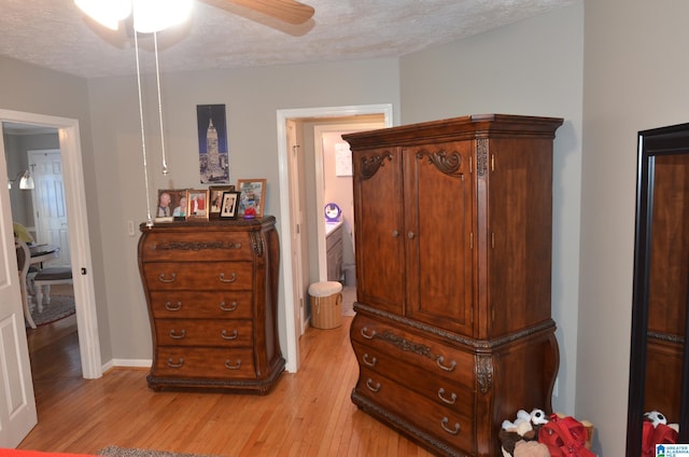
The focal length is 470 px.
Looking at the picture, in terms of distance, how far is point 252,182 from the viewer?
12.0 ft

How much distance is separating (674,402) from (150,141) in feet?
12.0

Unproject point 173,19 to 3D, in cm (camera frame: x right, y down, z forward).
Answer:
(-58, -71, 160)

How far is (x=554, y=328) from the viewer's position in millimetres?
2578

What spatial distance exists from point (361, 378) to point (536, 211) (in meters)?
1.60

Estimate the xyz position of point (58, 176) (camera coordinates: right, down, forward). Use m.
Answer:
(-4.74, -0.87, 7.83)

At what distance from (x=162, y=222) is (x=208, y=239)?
1.26 ft

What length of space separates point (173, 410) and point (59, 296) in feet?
14.2

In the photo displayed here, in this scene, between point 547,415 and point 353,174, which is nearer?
point 547,415

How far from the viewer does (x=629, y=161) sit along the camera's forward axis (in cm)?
196

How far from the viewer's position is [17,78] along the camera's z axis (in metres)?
3.09

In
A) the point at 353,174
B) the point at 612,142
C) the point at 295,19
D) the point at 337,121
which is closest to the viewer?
the point at 295,19

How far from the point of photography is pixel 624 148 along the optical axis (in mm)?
1997

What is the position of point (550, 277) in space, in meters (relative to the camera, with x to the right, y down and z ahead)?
(1.13, 0.27, 2.59)

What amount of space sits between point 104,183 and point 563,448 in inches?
145

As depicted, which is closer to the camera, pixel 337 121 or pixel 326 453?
pixel 326 453

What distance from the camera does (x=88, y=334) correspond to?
3.83 meters

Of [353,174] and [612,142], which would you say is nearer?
[612,142]

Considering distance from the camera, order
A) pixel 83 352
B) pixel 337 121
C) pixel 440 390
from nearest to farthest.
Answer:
pixel 440 390, pixel 83 352, pixel 337 121

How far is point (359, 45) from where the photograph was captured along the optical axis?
121 inches

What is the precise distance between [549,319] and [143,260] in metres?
2.76

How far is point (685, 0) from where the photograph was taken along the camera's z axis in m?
1.53

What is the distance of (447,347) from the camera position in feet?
8.23
